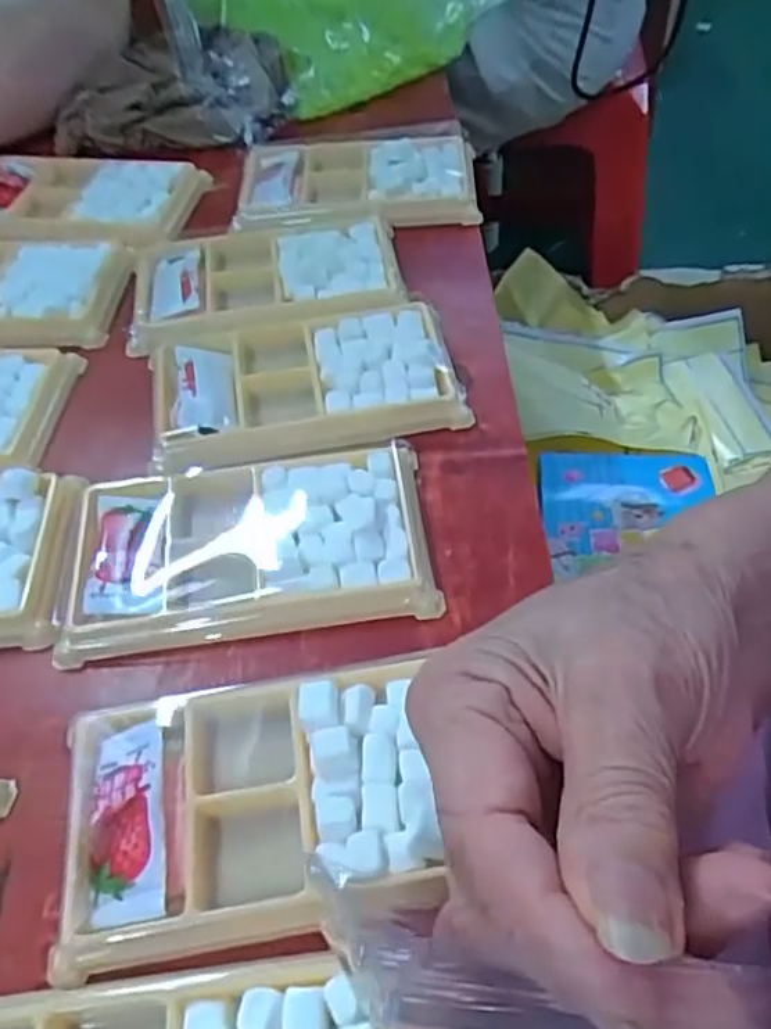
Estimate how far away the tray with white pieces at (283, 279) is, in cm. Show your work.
Edges: (133, 304), (393, 250)
Physical size ≈ 13.5 cm
Size in the image = √((393 − 133)² + (304 − 250)²) = 266 px
Focal length ≈ 820 px
Distance = focal length × physical size / size in the image = 820 × 13.5 / 266 = 41.6 cm
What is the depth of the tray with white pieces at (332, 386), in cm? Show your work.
Edges: (154, 415), (453, 364)
Physical size ≈ 13.5 cm
Size in the image = √((453 − 154)² + (415 − 364)²) = 303 px
Distance = focal length × physical size / size in the image = 820 × 13.5 / 303 = 36.5 cm
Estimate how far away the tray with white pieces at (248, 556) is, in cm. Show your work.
Edges: (53, 651), (445, 597)
Physical size ≈ 15.0 cm
Size in the image = √((445 − 53)² + (651 − 597)²) = 396 px
Distance = focal length × physical size / size in the image = 820 × 15.0 / 396 = 31.1 cm
